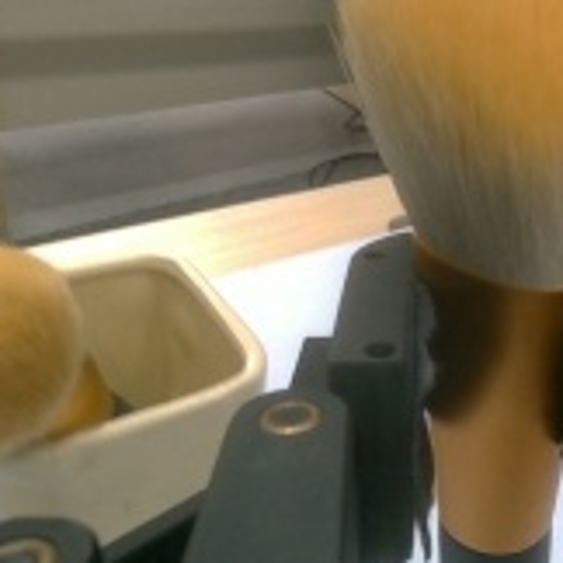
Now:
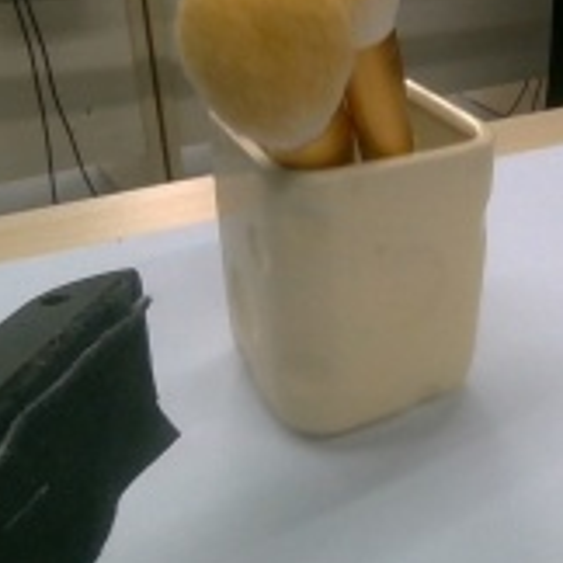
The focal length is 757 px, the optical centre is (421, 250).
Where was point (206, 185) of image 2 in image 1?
out of view
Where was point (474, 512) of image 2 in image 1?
out of view
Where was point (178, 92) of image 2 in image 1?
out of view
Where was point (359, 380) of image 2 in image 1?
out of view
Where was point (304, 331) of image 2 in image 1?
out of view
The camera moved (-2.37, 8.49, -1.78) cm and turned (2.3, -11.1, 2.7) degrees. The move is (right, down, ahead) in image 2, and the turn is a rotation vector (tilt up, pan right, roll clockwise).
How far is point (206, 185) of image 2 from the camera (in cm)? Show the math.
Match in image 1: out of view, so can't triangulate
Depth by eye ≈ 50.0 cm
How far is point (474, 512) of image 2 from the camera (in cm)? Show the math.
Match in image 1: out of view, so can't triangulate
Depth by eye ≈ 25.2 cm
